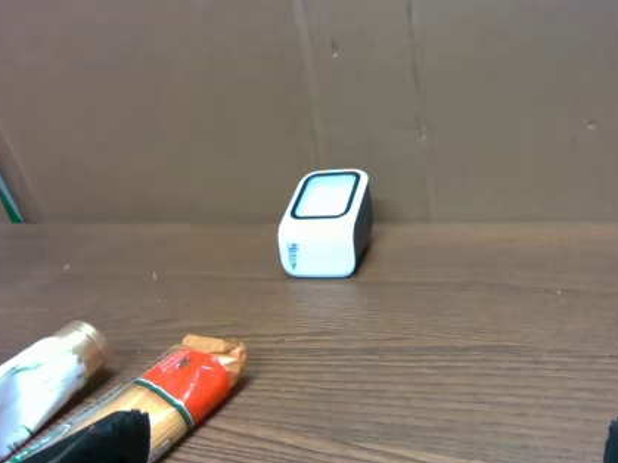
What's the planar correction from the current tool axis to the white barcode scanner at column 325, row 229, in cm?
Left: 5.7 centimetres; down: 11.1 centimetres
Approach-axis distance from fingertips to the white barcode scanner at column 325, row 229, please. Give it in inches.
~16.4 inches
